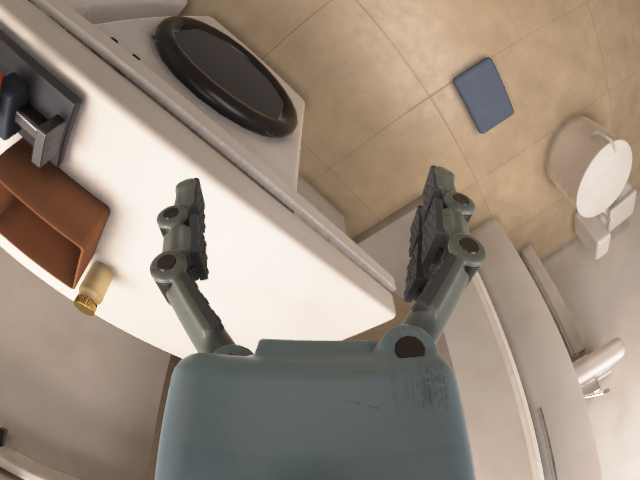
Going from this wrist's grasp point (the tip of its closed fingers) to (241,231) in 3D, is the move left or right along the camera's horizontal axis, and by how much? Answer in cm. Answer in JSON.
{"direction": "left", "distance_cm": 10.9}

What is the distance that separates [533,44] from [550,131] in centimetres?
53.7

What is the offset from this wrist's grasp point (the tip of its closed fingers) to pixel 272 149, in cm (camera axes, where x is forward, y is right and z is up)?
(43.9, -10.0, 17.4)

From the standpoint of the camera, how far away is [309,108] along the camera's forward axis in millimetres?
1134

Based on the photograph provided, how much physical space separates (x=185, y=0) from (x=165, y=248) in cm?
122.0

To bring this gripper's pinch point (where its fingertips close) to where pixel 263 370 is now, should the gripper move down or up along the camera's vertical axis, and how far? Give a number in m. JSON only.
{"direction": "down", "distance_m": 0.051}

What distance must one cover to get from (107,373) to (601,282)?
336.9cm

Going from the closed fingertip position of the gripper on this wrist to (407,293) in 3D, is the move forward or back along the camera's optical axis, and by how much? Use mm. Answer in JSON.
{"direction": "back", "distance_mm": 24}

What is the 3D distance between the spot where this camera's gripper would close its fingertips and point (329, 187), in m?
1.31

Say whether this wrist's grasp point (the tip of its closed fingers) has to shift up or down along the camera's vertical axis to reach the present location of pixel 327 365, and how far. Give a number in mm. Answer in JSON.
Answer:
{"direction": "down", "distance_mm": 51}

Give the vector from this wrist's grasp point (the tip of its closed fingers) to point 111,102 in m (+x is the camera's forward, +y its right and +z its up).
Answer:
(0.098, -0.249, 0.142)

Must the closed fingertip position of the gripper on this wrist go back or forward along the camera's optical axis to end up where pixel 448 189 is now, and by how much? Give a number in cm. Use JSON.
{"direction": "back", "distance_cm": 2.9}

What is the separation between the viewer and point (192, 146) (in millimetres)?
326

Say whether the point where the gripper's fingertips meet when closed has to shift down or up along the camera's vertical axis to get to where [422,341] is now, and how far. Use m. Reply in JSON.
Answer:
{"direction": "down", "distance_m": 0.049}

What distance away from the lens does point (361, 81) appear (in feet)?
3.44

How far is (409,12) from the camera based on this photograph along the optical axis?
0.82 metres

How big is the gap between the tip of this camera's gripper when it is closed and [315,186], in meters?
1.30

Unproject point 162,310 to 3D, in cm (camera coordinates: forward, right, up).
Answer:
(54.5, -35.5, -15.9)

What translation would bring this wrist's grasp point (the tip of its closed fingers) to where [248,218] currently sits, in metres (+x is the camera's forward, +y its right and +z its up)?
(0.229, -0.094, 0.005)

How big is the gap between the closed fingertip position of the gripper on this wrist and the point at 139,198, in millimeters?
323
